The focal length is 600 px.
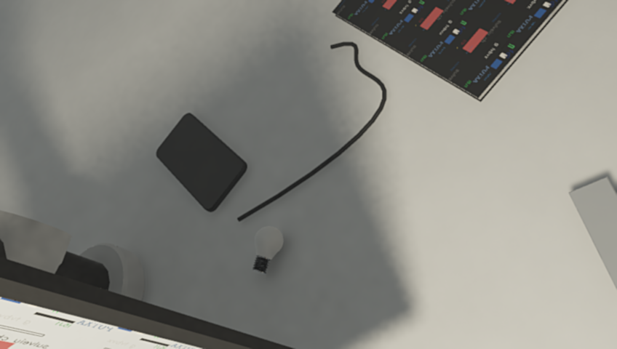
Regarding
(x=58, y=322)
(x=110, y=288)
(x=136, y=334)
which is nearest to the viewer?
(x=58, y=322)

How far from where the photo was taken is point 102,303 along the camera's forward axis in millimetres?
224

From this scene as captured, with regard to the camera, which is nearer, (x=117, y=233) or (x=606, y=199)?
(x=606, y=199)

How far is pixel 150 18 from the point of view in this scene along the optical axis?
997 mm

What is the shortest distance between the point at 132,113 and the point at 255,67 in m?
0.23

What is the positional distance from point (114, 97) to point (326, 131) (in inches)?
16.92

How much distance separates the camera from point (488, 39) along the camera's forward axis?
0.62 m

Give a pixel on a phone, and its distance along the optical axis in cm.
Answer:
(201, 161), 77.9 cm

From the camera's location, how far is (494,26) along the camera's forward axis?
62.1cm

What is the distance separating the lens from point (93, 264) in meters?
0.74

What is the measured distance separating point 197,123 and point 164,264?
0.637 ft

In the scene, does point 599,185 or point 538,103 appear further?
point 538,103

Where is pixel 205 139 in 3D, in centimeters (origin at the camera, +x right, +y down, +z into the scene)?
(-13.6, -4.6, 79.1)

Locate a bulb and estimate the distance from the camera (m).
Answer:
(266,247), 0.643 m

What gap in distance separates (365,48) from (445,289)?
12.29 inches

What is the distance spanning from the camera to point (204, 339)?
0.27 m

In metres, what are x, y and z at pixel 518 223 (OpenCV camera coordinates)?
(0.188, 0.044, 0.536)

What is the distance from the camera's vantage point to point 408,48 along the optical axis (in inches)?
26.38

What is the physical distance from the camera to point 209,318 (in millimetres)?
679
